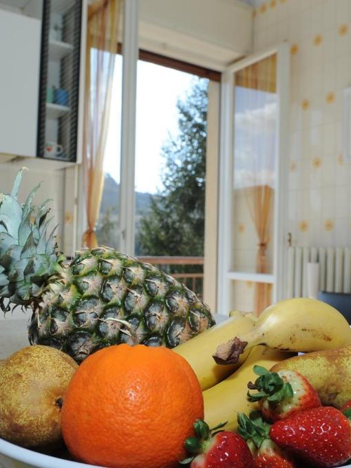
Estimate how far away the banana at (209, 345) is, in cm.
54.3
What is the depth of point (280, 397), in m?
0.364
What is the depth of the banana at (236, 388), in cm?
44.8
